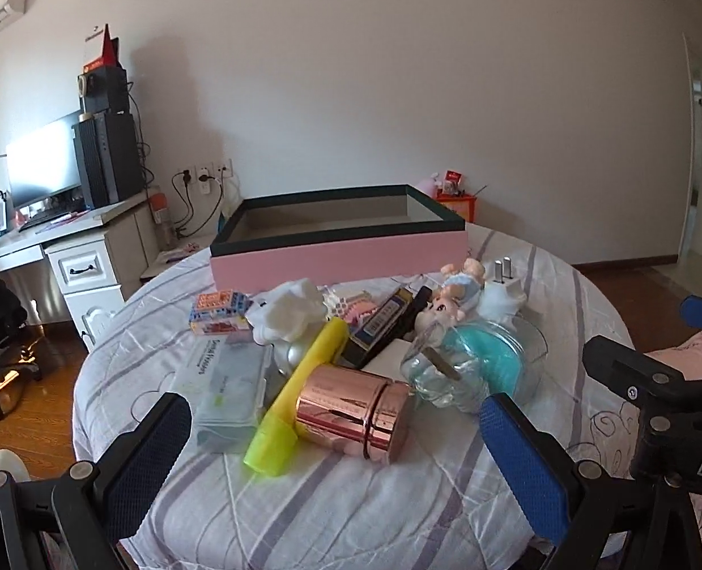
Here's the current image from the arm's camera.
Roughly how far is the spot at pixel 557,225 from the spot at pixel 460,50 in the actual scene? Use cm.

114.7 centimeters

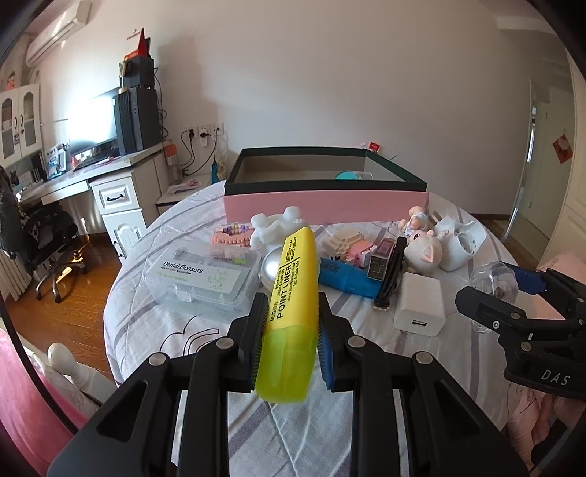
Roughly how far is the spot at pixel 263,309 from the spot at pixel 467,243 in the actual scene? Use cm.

23.7 centimeters

